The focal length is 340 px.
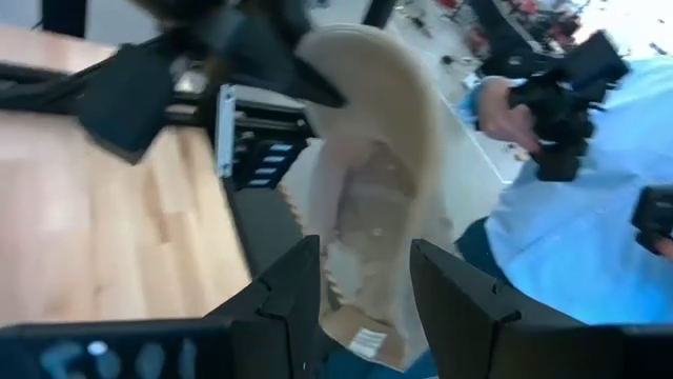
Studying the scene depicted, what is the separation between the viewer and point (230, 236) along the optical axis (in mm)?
552

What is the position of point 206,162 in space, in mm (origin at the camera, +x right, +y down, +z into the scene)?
(-240, -53, 613)

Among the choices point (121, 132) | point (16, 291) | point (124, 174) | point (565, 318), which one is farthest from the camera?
point (124, 174)

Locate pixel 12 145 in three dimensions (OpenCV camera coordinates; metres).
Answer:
(-0.437, -0.062, 0.450)

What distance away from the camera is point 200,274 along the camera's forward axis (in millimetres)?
488

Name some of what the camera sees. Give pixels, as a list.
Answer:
- hat [368,159]

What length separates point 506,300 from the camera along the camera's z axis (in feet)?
0.218

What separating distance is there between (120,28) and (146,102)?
23.17 inches

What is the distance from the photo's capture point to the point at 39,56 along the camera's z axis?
51.7cm

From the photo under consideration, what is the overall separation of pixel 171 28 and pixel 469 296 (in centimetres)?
19.8

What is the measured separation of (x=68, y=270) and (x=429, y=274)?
47.3cm

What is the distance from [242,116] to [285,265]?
615mm

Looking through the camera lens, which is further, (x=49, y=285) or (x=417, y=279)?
(x=49, y=285)

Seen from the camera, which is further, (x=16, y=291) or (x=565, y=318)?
(x=16, y=291)

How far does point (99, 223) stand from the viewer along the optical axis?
0.452 m

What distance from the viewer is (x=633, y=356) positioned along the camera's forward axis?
0.037 m

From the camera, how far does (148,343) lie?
0.035m

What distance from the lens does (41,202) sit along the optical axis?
1.408 feet
